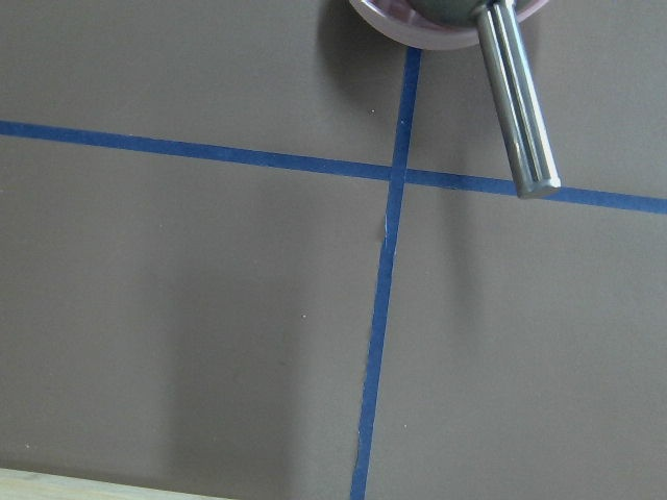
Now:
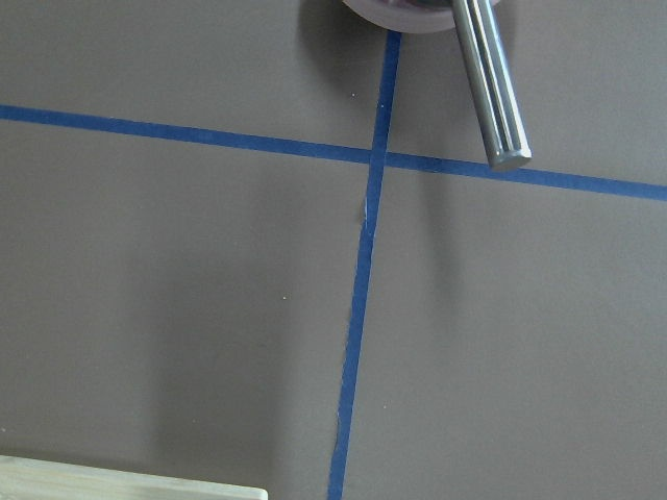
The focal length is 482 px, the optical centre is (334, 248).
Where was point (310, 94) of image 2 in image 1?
[328, 110]
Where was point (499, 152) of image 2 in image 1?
[528, 182]
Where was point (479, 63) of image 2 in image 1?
[507, 89]
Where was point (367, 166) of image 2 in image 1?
[387, 183]
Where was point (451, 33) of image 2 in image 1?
[474, 49]
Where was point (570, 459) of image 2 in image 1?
[592, 478]
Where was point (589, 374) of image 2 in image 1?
[611, 392]
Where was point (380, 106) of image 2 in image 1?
[400, 122]
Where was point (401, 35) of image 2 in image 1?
[422, 51]
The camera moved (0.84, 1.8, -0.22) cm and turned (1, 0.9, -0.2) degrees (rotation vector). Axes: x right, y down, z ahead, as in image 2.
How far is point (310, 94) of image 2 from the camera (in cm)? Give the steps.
Match in image 1: (328, 110)
Lens distortion: small
Corrected for the turn = (328, 110) rotated by (-1, -0.9, 0.2) degrees = (321, 119)
Shift in y = 119 - 94 = 25 px
Pixels from centre = 119 - 248 = -129 px
Depth = (focal length * move down - pixels from centre * move ahead) / shift = (482 * 1.8 - (-129) * (-0.22)) / 25 = (867.6 - 28.38) / 25 = 839.22 / 25 = 33.6 cm
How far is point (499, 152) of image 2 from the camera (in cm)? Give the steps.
Match in image 1: (528, 182)
Lens distortion: small
Corrected for the turn = (528, 182) rotated by (-1, -0.9, 0.2) degrees = (519, 192)
Shift in y = 192 - 152 = 40 px
Pixels from centre = 192 - 248 = -56 px
Depth = (focal length * move down - pixels from centre * move ahead) / shift = (482 * 1.8 - (-56) * (-0.22)) / 40 = (867.6 - 12.32) / 40 = 855.28 / 40 = 21.4 cm
